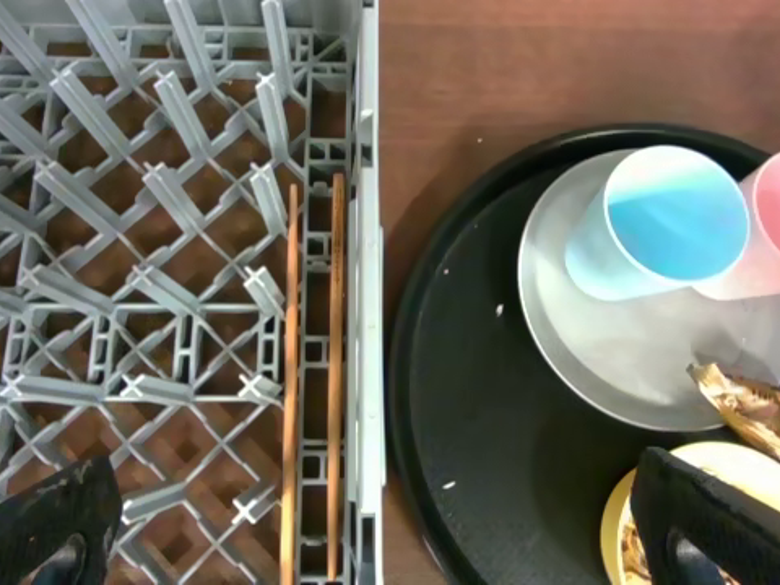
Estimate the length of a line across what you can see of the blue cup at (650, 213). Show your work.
Real size: about 7.5 cm
Edge pixels: (637, 152), (668, 290)
Size in pixels = sqrt((668 - 637)^2 + (290 - 152)^2) = 141 px
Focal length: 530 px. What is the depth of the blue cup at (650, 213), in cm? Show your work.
Depth = focal length * real size / size in pixels = 530 * 7.5 / 141 = 28.2 cm
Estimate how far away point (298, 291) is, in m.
0.33
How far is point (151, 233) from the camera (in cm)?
34.3
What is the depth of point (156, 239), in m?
0.34
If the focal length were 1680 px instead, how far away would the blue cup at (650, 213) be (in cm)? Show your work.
Depth = focal length * real size / size in pixels = 1680 * 7.5 / 141 = 89.4 cm
